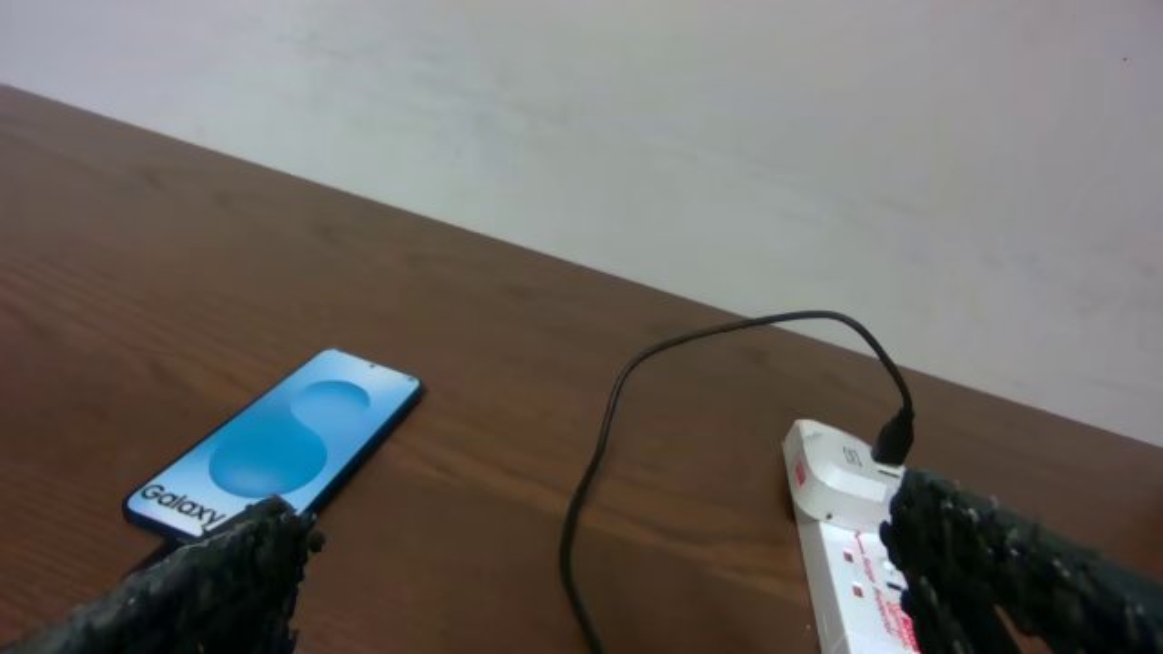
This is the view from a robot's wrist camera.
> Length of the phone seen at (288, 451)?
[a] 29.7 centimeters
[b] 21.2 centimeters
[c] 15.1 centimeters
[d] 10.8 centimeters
[c] 15.1 centimeters
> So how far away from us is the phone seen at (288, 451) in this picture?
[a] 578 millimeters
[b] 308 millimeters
[b] 308 millimeters
